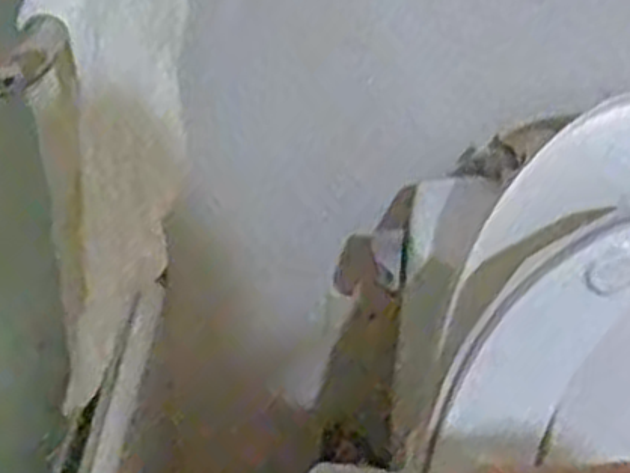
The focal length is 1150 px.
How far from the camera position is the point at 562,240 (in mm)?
934

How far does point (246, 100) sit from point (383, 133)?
17.1 cm

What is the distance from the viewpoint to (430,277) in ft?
3.86

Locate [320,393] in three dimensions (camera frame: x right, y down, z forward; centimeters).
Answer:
(0.6, 20.1, 148.1)

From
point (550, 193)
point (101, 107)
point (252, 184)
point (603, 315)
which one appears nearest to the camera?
point (101, 107)

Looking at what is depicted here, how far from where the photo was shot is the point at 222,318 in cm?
149.3

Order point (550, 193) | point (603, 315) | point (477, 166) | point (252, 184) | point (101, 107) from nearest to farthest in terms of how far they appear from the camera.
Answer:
point (101, 107)
point (603, 315)
point (550, 193)
point (477, 166)
point (252, 184)

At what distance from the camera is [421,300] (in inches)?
46.88

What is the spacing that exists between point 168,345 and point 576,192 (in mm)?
673

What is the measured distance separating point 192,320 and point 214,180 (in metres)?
0.22

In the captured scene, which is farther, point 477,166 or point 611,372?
point 477,166

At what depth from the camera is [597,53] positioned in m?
1.17

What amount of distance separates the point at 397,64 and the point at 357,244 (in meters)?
0.25

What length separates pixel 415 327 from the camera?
47.52 inches

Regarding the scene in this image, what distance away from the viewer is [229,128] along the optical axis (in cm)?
133.9

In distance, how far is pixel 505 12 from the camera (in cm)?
116.0

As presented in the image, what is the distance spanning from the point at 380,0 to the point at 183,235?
44.8 centimetres

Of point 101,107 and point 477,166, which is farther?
point 477,166

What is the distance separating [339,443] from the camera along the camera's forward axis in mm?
1498

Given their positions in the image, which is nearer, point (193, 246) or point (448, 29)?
point (448, 29)

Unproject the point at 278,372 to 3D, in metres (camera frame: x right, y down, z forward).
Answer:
(-0.048, 0.176, 1.499)

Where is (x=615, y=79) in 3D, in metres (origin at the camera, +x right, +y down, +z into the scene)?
(0.315, -0.166, 1.219)

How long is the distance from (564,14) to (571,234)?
31.0 centimetres
